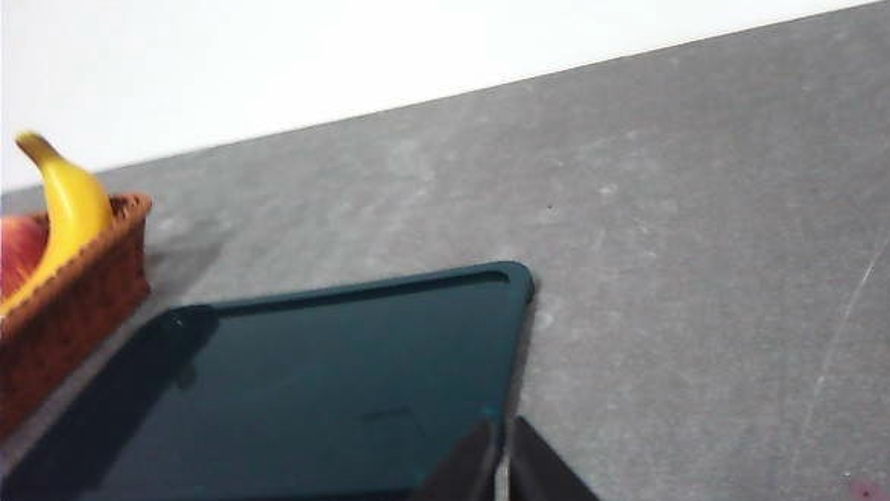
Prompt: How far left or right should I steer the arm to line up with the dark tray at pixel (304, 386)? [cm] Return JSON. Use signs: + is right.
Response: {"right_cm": -10.2}

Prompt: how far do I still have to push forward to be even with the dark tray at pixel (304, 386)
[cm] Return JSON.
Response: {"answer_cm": 21.2}

